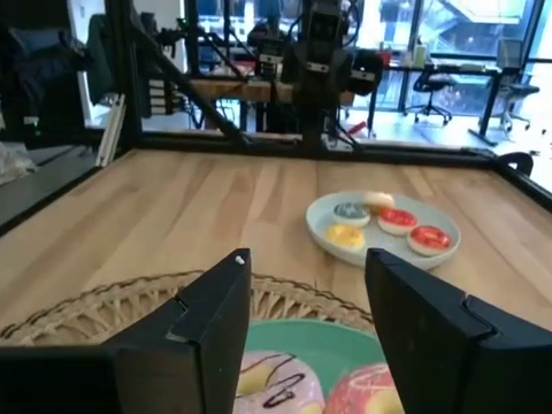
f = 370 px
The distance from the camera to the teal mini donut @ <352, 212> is 0.481 meters.
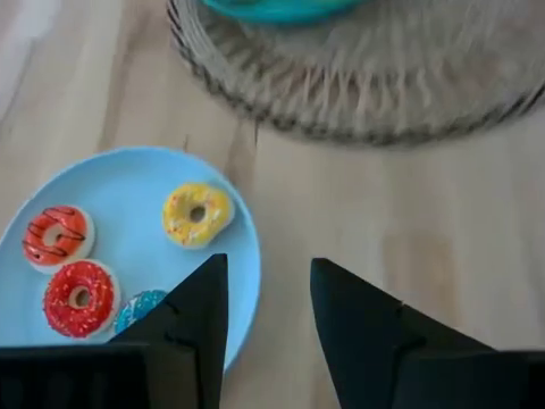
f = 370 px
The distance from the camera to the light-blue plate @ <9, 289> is 0.238 meters.
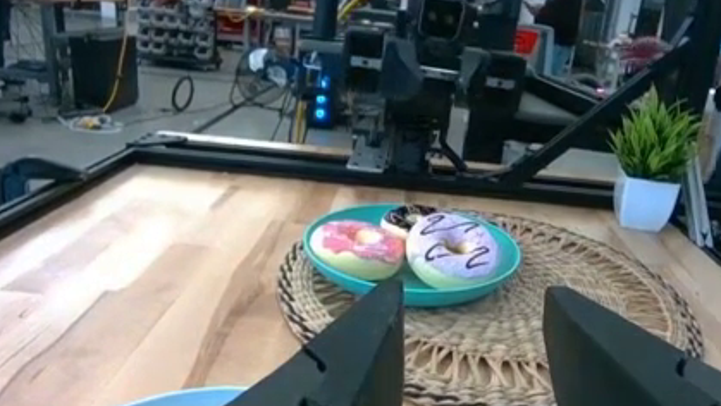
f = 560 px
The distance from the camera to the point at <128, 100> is 3.577 meters.
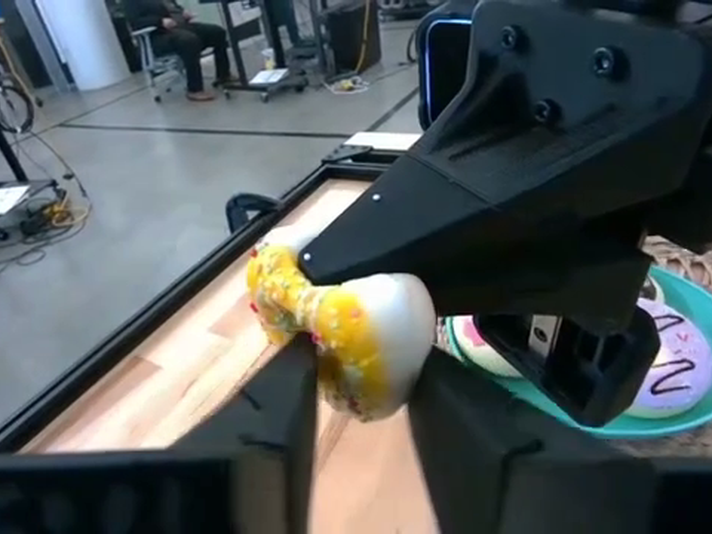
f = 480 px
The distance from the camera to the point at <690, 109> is 0.092 meters.
